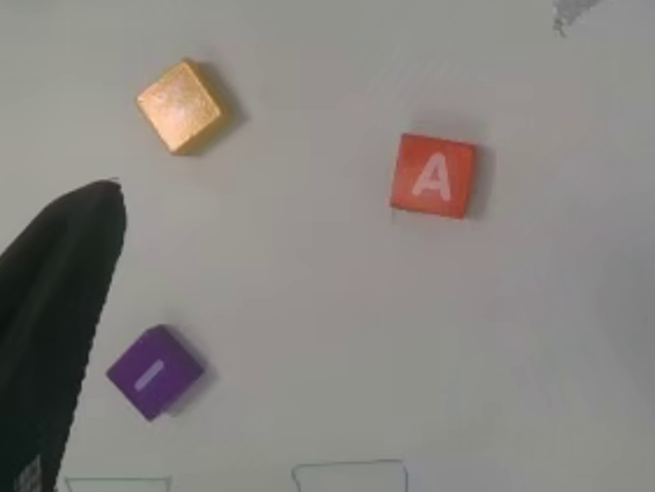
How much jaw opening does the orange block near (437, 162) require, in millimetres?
29 mm wide.
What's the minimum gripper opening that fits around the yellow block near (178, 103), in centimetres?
About 3 cm, judging by the image.
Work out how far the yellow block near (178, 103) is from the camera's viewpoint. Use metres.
It's 0.32 m away.
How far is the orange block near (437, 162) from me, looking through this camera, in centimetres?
It's roughly 30 cm from the lens.
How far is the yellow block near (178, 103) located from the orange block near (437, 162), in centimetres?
Just about 11 cm.
